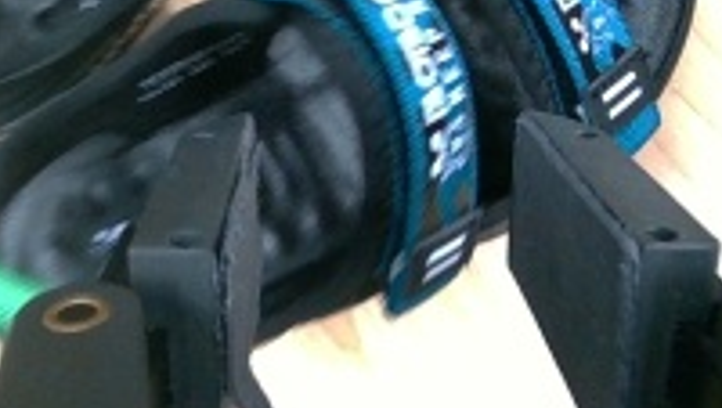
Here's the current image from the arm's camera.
1. How far does the camera sit from the point at (644, 102)?
Roughly 6.1 in
2. Farther one, the point at (644, 63) or the point at (380, 99)?
The point at (644, 63)
3. Which is nearer to us in this shot, the point at (655, 222) or the point at (644, 5)?
The point at (655, 222)
4. camera to the point at (460, 117) distance pls
Roughly 5.1 in
